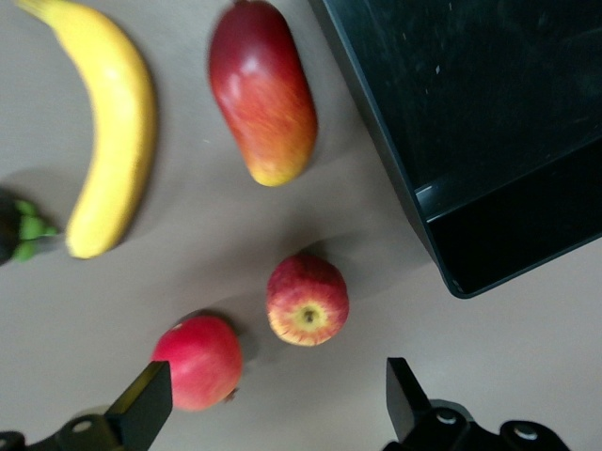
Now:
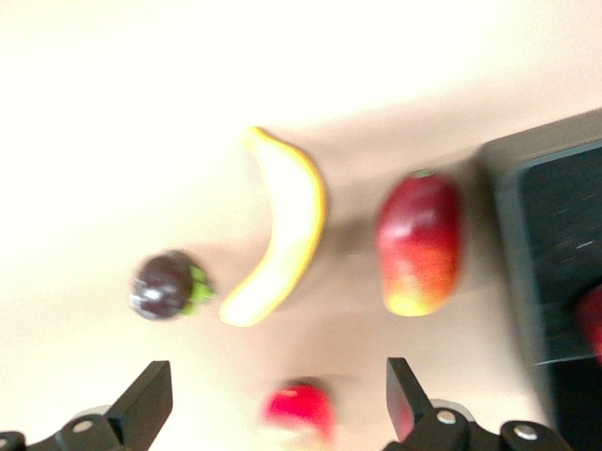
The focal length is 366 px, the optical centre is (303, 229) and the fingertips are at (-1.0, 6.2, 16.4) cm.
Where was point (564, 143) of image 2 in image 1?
out of view
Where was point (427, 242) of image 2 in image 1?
[270, 79]
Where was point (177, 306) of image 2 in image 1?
[5, 252]
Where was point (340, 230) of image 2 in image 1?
[181, 113]
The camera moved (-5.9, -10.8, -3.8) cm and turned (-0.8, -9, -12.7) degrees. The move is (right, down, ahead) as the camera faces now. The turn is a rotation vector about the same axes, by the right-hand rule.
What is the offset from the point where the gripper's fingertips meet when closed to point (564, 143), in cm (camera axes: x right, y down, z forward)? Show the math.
In image 1: out of view, so can't triangulate
Estimated depth: about 22.7 cm
Right of the camera: about 16.4 cm
Down from the camera: about -5.4 cm
Offset = (right, down, depth) - fingertips = (16.4, -5.4, 22.7) - (-1.0, 6.2, 16.4) = (17.4, -11.6, 6.3) cm
Between the fingers? no
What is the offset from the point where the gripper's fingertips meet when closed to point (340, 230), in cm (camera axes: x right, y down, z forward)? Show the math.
In image 1: (181, 113)
Lens distortion: small
With the camera's turn undone = (181, 113) rotated by (0.8, 9, 12.7) degrees = (269, 94)
Parallax in y = 94 - 230 = -136 px
Pixels from centre = 94 - 229 = -135 px
Depth = (focal length * move down - pixels from centre * move ahead) / parallax = (366 * (-10.8) - (-135) * (-3.8)) / (-136) = (-3952.8 - 513) / (-136) = -4465.8 / (-136) = 32.8 cm
Right of the camera = (x - centre x) * depth / focal length = (340 - 303) * 32.8 / 366 = 3.3 cm
Down from the camera = (y - centre y) * depth / focal length = (230 - 229) * 32.8 / 366 = 0.1 cm
Offset = (right, down, depth) - fingertips = (3.3, 0.1, 32.8) - (-1.0, 6.2, 16.4) = (4.3, -6.1, 16.4) cm
Between the fingers? no
